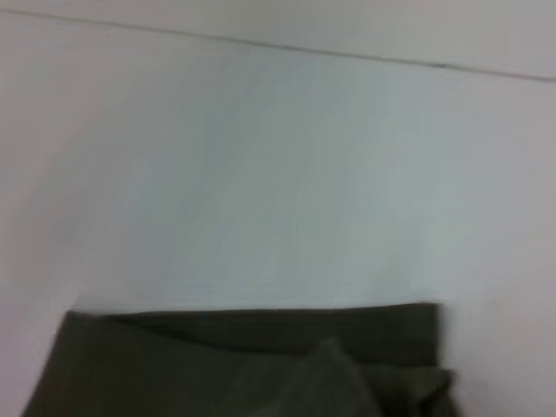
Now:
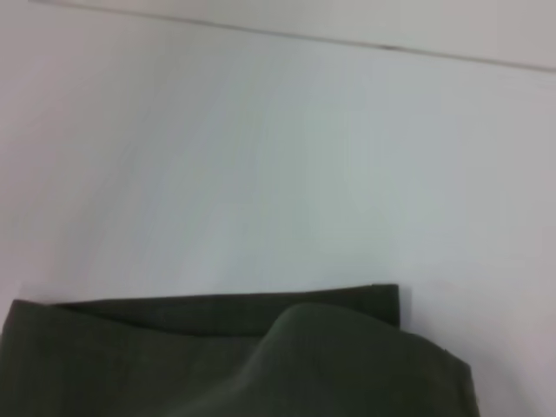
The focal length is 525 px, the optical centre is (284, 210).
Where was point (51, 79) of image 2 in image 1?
[107, 99]
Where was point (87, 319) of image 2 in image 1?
[135, 331]
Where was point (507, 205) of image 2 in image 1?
out of view
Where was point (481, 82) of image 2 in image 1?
[535, 100]
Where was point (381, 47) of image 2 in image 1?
[430, 65]
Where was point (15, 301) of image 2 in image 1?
[67, 311]
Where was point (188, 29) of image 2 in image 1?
[237, 50]
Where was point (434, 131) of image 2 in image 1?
[485, 149]
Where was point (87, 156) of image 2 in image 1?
[139, 173]
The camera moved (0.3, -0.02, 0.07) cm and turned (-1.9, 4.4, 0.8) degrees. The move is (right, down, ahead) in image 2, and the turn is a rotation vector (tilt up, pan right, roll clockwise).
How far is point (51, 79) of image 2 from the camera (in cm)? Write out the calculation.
Match in image 1: (107, 99)
Lens distortion: small
Corrected for the turn = (107, 99) rotated by (1.9, -4.4, -0.8) degrees = (57, 80)
Shift in x = 57 - 51 = 6 px, too small to triangulate
Depth ≈ 40.3 cm
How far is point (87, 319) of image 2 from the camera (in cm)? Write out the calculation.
Match in image 1: (135, 331)
Lens distortion: small
Corrected for the turn = (135, 331) rotated by (1.9, -4.4, -0.8) degrees = (93, 318)
Shift in x = 93 - 87 = 6 px, too small to triangulate
Depth ≈ 30.5 cm
